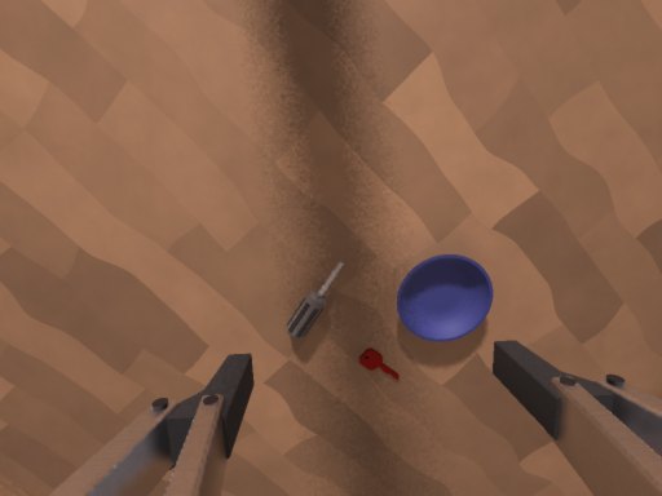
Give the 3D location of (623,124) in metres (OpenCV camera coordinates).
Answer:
(0.244, -0.103, 0.282)

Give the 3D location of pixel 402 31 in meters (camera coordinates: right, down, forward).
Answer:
(0.055, -0.167, 0.260)

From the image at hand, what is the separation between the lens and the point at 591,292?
12.86 inches

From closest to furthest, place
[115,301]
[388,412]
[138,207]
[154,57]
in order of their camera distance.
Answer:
[154,57], [138,207], [115,301], [388,412]

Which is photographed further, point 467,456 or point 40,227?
point 467,456

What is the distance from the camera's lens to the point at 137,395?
35.7 cm

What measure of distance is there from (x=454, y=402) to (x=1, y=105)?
49.5 cm

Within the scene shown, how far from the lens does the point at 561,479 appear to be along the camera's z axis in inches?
15.64

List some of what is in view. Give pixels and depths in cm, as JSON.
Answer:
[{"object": "screwdriver", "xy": [310, 308], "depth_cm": 30.8}, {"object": "key", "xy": [375, 362], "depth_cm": 34.3}, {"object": "bowl", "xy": [445, 297], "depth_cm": 32.2}]

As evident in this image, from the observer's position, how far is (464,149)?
0.286 m

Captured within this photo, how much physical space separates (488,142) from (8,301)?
46.4 centimetres

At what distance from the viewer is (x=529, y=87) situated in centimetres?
27.3

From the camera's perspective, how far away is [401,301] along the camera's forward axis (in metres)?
0.310

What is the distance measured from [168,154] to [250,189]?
0.238 feet

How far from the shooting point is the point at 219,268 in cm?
31.6

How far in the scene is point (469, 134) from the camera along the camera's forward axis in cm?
28.3

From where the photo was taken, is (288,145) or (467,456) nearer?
(288,145)

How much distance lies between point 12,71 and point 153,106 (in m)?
0.109
